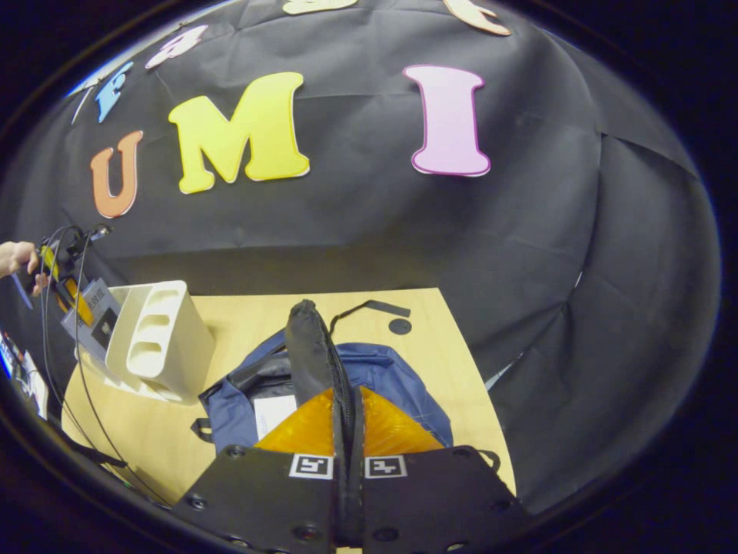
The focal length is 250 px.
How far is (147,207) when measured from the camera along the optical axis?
49.4cm

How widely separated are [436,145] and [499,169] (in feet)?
0.527

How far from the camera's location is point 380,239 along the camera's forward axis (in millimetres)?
606

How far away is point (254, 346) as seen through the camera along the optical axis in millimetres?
537

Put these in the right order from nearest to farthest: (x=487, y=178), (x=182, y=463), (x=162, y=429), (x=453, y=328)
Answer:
(x=182, y=463), (x=162, y=429), (x=487, y=178), (x=453, y=328)

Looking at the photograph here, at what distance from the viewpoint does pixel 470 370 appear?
0.491 metres

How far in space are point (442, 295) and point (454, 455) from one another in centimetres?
70.2

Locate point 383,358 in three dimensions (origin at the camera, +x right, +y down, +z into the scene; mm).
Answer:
(31, 174, 458)

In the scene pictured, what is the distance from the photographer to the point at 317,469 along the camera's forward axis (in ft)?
0.179

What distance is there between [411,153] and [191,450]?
0.813 meters

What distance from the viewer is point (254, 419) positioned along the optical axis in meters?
0.332

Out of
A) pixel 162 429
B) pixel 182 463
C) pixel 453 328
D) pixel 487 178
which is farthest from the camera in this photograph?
pixel 453 328

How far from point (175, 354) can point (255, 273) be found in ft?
1.170

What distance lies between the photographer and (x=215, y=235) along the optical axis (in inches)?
22.43

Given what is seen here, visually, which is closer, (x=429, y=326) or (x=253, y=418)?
(x=253, y=418)

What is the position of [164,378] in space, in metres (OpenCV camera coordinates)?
(-0.335, 0.182, 0.281)

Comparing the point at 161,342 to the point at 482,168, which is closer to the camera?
the point at 161,342

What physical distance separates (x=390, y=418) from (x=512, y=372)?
0.930 meters

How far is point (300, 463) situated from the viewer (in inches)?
2.22

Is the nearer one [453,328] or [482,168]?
[482,168]

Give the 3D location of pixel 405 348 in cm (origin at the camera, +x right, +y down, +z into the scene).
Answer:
(8.6, 18.0, 55.1)

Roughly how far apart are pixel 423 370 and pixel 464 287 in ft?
1.029

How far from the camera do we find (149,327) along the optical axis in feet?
1.155
